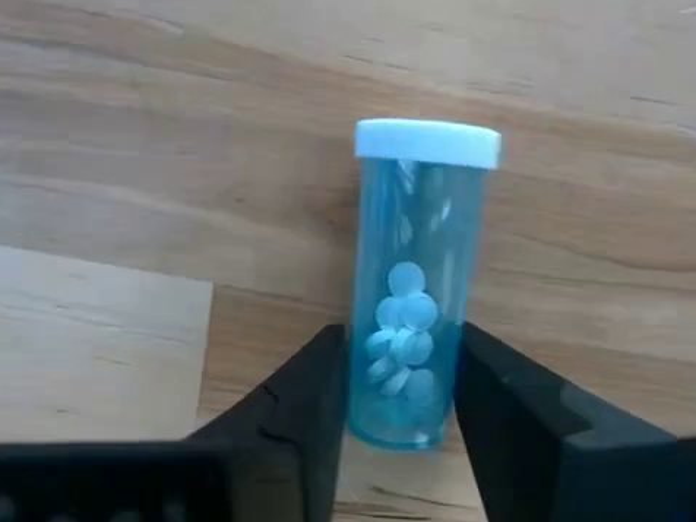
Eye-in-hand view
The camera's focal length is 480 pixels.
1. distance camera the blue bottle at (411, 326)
Its depth is about 0.089 metres.
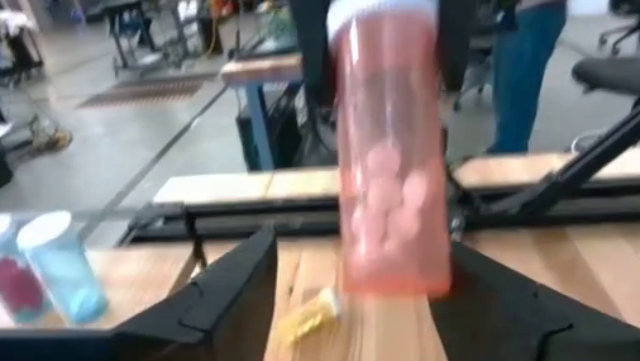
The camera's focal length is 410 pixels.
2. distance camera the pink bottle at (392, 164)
Its depth is about 0.097 metres.
